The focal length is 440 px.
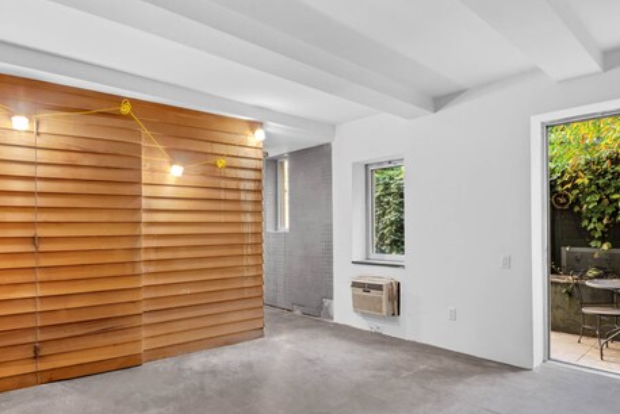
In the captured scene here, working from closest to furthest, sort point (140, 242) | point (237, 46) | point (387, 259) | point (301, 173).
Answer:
1. point (237, 46)
2. point (140, 242)
3. point (387, 259)
4. point (301, 173)

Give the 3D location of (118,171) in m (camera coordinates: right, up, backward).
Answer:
(-1.71, 0.31, -3.89)

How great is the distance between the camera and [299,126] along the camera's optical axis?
520 cm

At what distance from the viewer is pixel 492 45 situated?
10.8 ft

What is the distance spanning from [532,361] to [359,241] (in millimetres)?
2369

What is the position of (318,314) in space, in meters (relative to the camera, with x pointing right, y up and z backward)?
(0.12, -1.48, -5.89)

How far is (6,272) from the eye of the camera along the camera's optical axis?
10.8 ft

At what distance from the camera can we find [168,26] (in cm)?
255

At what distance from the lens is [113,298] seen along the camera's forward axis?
3796 mm

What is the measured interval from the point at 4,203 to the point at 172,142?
4.93 ft

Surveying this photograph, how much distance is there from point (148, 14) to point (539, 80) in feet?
10.2

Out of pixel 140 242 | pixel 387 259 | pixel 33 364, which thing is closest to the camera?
pixel 33 364

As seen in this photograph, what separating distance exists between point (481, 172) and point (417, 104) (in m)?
0.89

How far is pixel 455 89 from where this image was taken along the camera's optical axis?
14.1 feet

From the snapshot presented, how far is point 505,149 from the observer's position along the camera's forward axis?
395 cm

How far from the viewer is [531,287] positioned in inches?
147

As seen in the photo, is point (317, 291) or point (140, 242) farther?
point (317, 291)

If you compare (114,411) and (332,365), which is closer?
(114,411)

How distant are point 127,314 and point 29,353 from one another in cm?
79

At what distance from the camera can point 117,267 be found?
383 centimetres

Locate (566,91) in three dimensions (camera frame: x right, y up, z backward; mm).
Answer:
(2070, 928, -3598)

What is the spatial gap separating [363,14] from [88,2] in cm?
156
